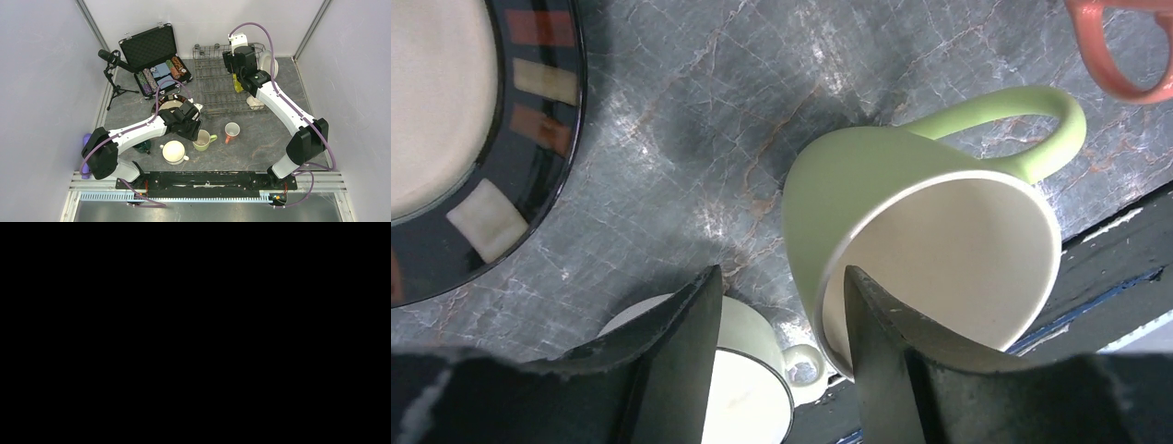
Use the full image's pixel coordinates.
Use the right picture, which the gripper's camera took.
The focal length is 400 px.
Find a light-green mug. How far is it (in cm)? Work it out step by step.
Location: (871, 185)
Opposite edges: (791, 271), (1051, 208)
Size in pixels = √((1051 - 791)² + (271 - 208)²) = 268 px
Physical size ≈ 8.0 cm
Distance = focal length · physical size / size in pixels = 400 · 8.0 / 268 = 11.9 cm
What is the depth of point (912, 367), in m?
0.07
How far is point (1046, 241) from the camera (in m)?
0.12
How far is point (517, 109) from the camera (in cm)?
15.2
